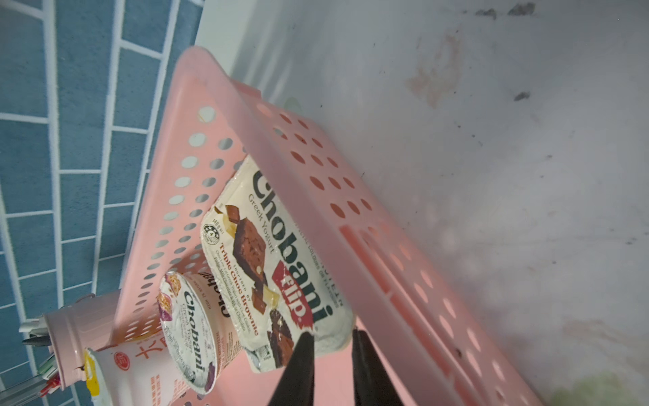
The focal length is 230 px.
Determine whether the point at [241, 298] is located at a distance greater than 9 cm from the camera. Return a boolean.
True
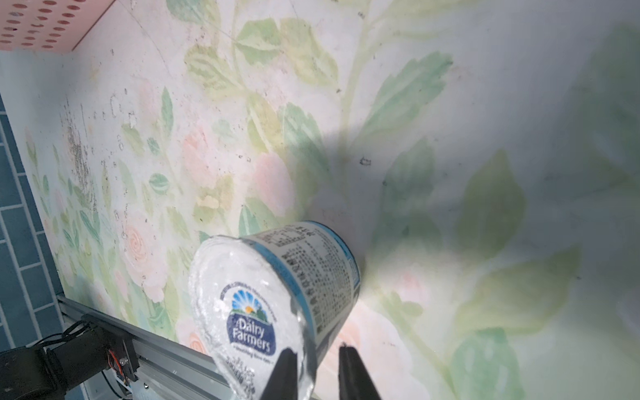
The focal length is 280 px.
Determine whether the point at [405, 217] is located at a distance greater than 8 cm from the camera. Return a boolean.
True
